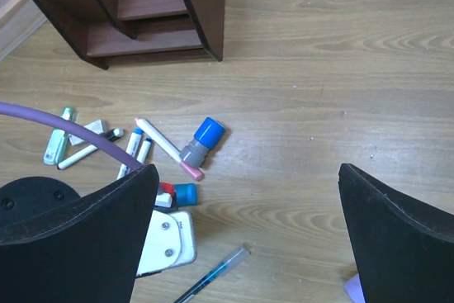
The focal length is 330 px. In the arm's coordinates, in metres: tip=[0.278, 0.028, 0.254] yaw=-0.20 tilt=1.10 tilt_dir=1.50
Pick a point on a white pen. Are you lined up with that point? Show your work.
White pen: pixel (135, 139)
Going straight down, the gripper lands at: (304, 188)
Offset right in the image ≈ -0.221 m
Offset up in the image ≈ 0.068 m
Image right, in the arm's axes = (cos(yaw), sin(yaw)) = (cos(-0.20), sin(-0.20)) = (0.980, -0.199)
Image up, in the arm's axes = (-sin(yaw), cos(yaw)) = (0.199, 0.980)
Move = offset right × image right + offset up × image up = -0.221 × (0.980, -0.199) + 0.068 × (0.199, 0.980) = (-0.203, 0.111) m
Goal = tip + move = (0.278, 0.028) + (-0.203, 0.111) = (0.075, 0.139) m
Distance to move = √((-0.203)² + 0.111²) = 0.231 m
Lined up (within 0.02 m)? 0.231 ≥ 0.02, so no
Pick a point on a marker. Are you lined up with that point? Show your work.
Marker: pixel (143, 123)
Going straight down, the gripper lands at: (304, 188)
Offset right in the image ≈ -0.211 m
Offset up in the image ≈ 0.090 m
Image right, in the arm's axes = (cos(yaw), sin(yaw)) = (cos(-0.20), sin(-0.20)) = (0.980, -0.199)
Image up, in the arm's axes = (-sin(yaw), cos(yaw)) = (0.199, 0.980)
Move = offset right × image right + offset up × image up = -0.211 × (0.980, -0.199) + 0.090 × (0.199, 0.980) = (-0.189, 0.130) m
Goal = tip + move = (0.278, 0.028) + (-0.189, 0.130) = (0.089, 0.158) m
Distance to move = √((-0.189)² + 0.130²) = 0.229 m
Lined up (within 0.02 m)? 0.229 ≥ 0.02, so no
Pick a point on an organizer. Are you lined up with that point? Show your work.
Organizer: pixel (146, 2)
Going straight down, the gripper lands at: (304, 188)
Offset right in the image ≈ -0.163 m
Offset up in the image ≈ 0.211 m
Image right, in the arm's axes = (cos(yaw), sin(yaw)) = (cos(-0.20), sin(-0.20)) = (0.980, -0.199)
Image up, in the arm's axes = (-sin(yaw), cos(yaw)) = (0.199, 0.980)
Move = offset right × image right + offset up × image up = -0.163 × (0.980, -0.199) + 0.211 × (0.199, 0.980) = (-0.118, 0.239) m
Goal = tip + move = (0.278, 0.028) + (-0.118, 0.239) = (0.160, 0.267) m
Distance to move = √((-0.118)² + 0.239²) = 0.267 m
Lined up (within 0.02 m)? 0.267 ≥ 0.02, so no
